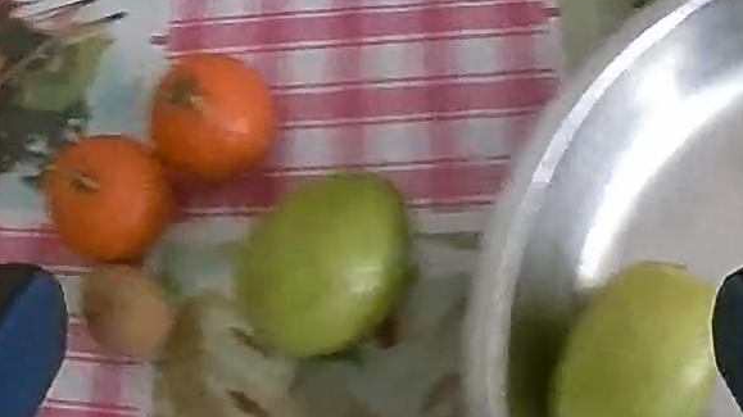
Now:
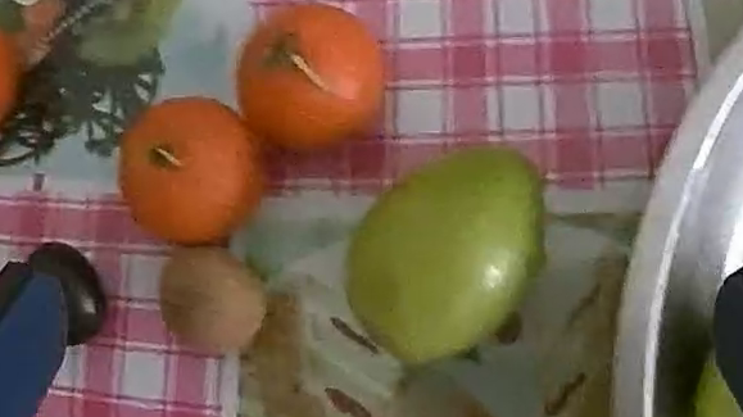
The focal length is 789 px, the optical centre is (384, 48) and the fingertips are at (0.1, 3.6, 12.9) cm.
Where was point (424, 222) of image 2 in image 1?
[297, 239]
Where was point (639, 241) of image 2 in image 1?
[484, 253]
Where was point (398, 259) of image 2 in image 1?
[277, 267]
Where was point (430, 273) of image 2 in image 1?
[304, 284]
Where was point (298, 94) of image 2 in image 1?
[200, 132]
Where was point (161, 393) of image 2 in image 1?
[84, 396]
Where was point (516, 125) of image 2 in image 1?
[393, 157]
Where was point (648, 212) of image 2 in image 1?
[491, 226]
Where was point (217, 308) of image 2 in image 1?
[131, 319]
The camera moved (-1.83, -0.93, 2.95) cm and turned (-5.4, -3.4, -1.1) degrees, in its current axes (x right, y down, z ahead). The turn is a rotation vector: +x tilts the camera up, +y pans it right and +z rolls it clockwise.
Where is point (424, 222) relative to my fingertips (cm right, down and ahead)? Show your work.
Match in image 1: (297, 239)
Lens distortion: small
With the camera's turn undone = (297, 239) rotated by (5.4, 3.4, 1.1) degrees = (342, 160)
Shift in x = 342 − 424 = -82 px
Pixels from centre = 342 − 384 = -42 px
Depth = (focal length × move right − pixels from centre × move ahead) / shift = (789 × (-1.83) − (-42) × 2.95) / (-82) = (-1443.87 − (-123.9)) / (-82) = -1319.97 / (-82) = 16.1 cm
Right of the camera = (x − centre x) × depth / focal length = (424 − 384) × 16.1 / 789 = 0.8 cm
Down from the camera = (y − centre y) × depth / focal length = (222 − 48) × 16.1 / 789 = 3.6 cm
From the fingertips = (right, down, depth) − fingertips = (0.8, 3.6, 16.1) − (0.1, 3.6, 12.9) = (0.7, 0.0, 3.2) cm
Between the fingers? no
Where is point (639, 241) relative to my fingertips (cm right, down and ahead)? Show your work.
Match in image 1: (484, 253)
Lens distortion: too large to triangulate
Estimated depth ≈ 15.2 cm
Right of the camera ≈ 5.2 cm
Down from the camera ≈ 3.9 cm
From the fingertips = (right, down, depth) − fingertips = (5.2, 3.9, 15.2) − (0.1, 3.6, 12.9) = (5.1, 0.3, 2.3) cm
Between the fingers? no
